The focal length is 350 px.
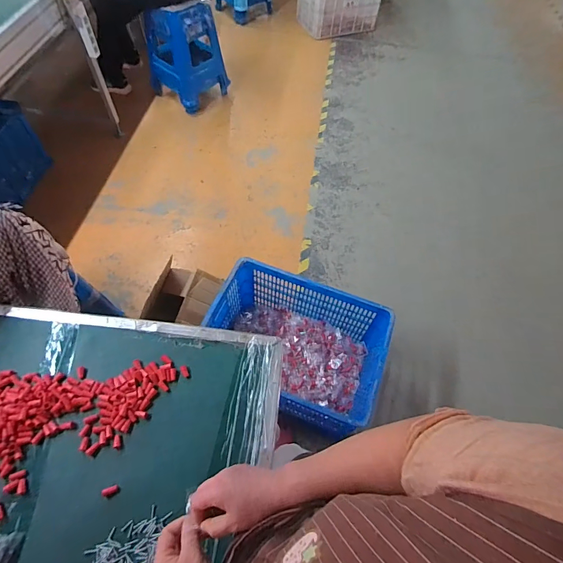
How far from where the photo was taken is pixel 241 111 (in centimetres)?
234.3

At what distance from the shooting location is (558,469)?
0.659 ft

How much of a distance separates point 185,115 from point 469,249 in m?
1.91

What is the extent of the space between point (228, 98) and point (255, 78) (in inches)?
11.40

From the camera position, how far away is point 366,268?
1.88m

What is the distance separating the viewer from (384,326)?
4.064 feet

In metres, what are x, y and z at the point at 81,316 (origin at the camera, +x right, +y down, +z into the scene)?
(-0.426, 0.074, 0.752)

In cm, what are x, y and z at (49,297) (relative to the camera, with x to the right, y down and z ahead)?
(-65.4, 4.6, 99.6)

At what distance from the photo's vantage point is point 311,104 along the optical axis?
2380 millimetres

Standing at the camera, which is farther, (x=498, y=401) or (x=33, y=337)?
(x=498, y=401)

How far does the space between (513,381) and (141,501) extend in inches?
60.91

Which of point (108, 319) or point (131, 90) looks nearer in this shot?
point (108, 319)

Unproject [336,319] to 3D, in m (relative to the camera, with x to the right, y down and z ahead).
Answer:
(0.224, 0.154, 1.437)

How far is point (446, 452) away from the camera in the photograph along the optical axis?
0.30 metres

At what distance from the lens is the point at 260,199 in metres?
1.97

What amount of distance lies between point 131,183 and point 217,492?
6.154 ft

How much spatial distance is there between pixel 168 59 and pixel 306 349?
195.9cm

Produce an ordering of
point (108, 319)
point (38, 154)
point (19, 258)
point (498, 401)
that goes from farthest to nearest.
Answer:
point (38, 154), point (498, 401), point (19, 258), point (108, 319)

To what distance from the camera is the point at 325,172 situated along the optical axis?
2.13 meters

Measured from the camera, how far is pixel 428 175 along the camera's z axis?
2030 mm

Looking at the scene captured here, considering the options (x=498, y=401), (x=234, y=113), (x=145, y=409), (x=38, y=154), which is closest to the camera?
(x=145, y=409)

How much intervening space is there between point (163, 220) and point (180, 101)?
37.79 inches

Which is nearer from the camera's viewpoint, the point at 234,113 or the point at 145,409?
the point at 145,409
